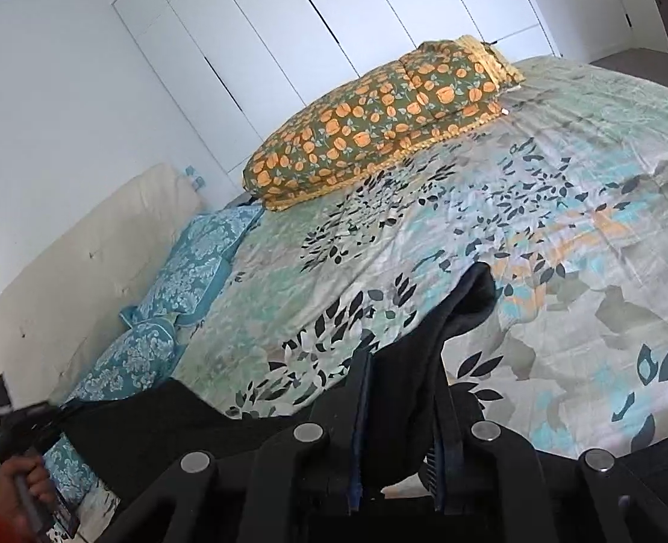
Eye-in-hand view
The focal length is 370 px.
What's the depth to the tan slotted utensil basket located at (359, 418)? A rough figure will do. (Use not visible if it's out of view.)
not visible

Has the cover located at (629, 243) got more than 600 millimetres of space between it and the camera? (Use not visible if it's out of view.)
no

